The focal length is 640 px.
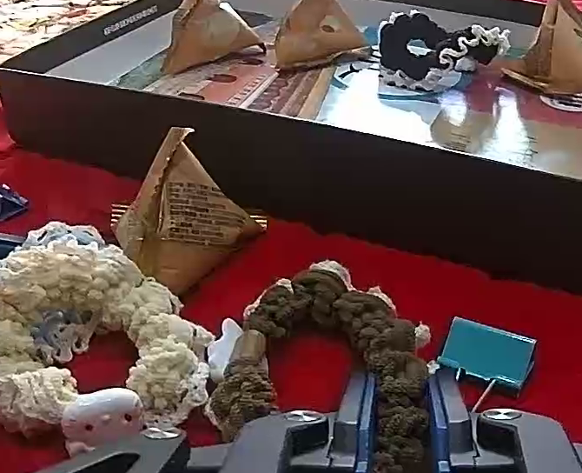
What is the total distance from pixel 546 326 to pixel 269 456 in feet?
0.45

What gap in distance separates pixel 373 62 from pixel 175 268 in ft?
0.67

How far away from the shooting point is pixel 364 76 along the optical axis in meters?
0.34

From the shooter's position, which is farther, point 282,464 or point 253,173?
point 253,173

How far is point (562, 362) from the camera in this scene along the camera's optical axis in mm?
177

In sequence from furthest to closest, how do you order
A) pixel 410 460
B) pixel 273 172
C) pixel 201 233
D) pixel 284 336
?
pixel 273 172 > pixel 201 233 > pixel 284 336 > pixel 410 460

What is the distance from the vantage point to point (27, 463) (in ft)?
0.52

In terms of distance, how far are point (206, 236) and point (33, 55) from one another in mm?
177

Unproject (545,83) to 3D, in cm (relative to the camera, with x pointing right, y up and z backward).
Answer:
(13.2, 8.1, -31.6)

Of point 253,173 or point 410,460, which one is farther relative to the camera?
point 253,173

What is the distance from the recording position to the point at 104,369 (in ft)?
0.59

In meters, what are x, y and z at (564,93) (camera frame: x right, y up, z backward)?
(0.140, 0.075, -0.310)

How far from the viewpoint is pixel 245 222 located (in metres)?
0.23

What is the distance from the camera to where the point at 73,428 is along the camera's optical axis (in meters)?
0.14

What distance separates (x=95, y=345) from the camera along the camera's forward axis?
18.7 centimetres

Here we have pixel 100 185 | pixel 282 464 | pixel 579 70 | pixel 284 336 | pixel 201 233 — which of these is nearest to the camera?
pixel 282 464

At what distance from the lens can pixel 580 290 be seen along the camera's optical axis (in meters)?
0.20

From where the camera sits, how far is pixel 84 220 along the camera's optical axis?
25.4cm

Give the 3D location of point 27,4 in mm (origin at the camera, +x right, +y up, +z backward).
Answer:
(-258, 214, -554)

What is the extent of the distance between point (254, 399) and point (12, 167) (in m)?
0.21

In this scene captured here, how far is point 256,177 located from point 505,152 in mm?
111

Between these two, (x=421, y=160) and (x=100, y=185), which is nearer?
(x=421, y=160)

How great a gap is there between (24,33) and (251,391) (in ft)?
1.44
